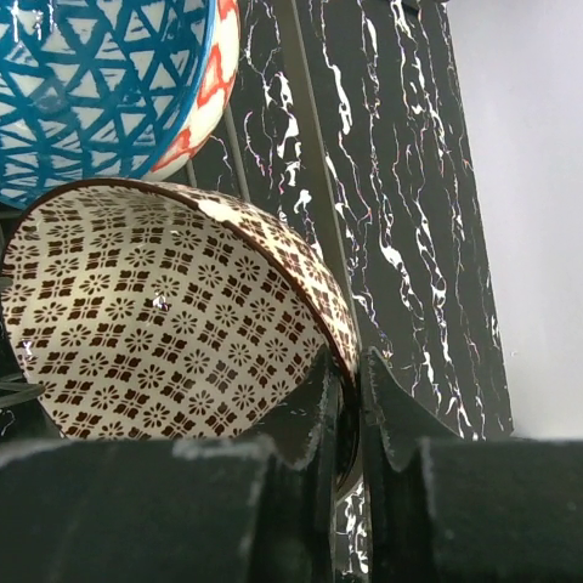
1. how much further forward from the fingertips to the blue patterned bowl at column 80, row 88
9.4 cm.
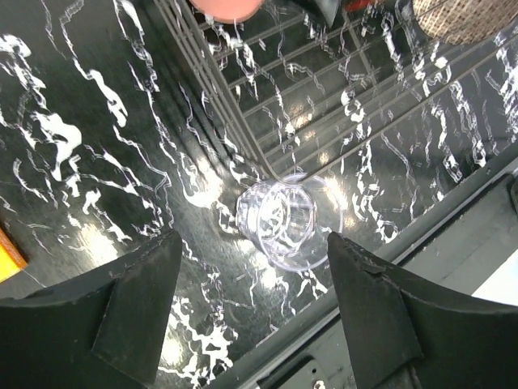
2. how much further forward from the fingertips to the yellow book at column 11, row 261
3.9 cm.
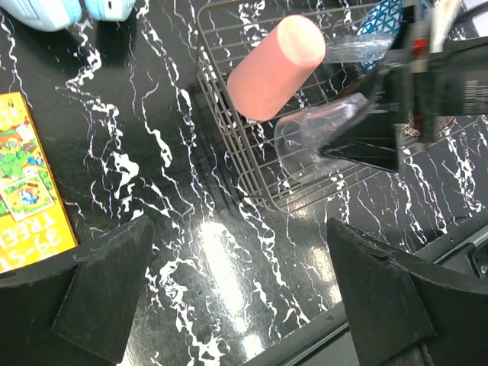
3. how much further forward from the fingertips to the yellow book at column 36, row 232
8.0 cm.
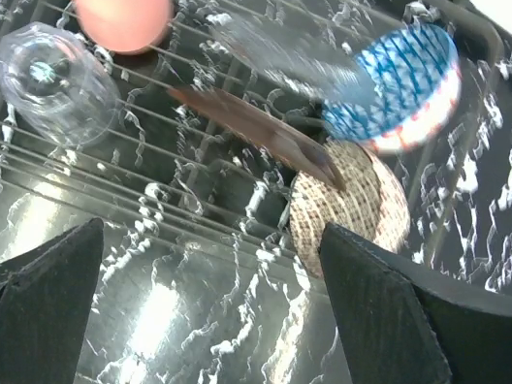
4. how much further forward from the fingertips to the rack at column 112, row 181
16.2 cm.
